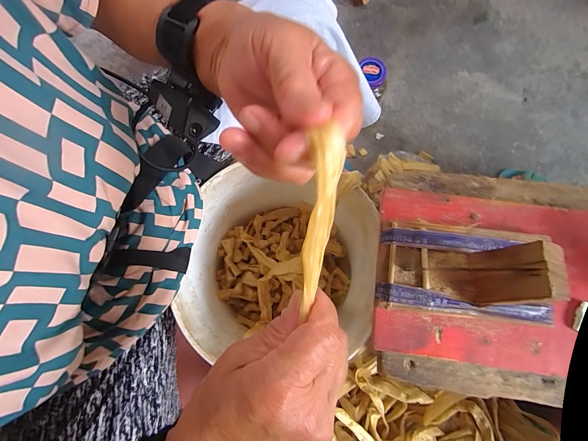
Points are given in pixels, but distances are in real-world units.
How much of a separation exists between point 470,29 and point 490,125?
333 millimetres

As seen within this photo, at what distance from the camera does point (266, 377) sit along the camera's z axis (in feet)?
0.484

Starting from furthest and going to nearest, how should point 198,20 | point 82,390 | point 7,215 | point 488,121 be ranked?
point 488,121, point 82,390, point 198,20, point 7,215

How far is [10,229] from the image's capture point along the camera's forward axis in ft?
0.599

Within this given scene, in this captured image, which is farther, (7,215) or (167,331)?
(167,331)

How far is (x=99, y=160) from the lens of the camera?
0.769ft

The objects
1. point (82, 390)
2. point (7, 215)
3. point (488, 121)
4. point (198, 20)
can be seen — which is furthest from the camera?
point (488, 121)

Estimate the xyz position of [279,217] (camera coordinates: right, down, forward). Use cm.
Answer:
(-2.9, -0.6, 60.7)

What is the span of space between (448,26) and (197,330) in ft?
3.548

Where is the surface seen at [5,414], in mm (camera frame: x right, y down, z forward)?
(-206, 138, 207)

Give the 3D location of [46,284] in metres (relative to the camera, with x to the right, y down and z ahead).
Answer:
(-0.182, 0.047, 0.213)

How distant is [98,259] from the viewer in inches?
10.25

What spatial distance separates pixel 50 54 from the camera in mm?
218

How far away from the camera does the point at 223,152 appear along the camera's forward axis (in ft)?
1.357

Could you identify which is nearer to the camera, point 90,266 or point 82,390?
point 90,266

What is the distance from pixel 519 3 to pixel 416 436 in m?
1.261

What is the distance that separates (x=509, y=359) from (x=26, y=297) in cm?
41.0

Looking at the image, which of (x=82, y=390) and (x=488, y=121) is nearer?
(x=82, y=390)

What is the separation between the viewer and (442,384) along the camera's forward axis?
286 mm

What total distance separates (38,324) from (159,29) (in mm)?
236

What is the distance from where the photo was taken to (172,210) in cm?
32.2

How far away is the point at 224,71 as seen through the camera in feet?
0.625

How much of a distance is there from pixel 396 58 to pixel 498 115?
0.339 meters
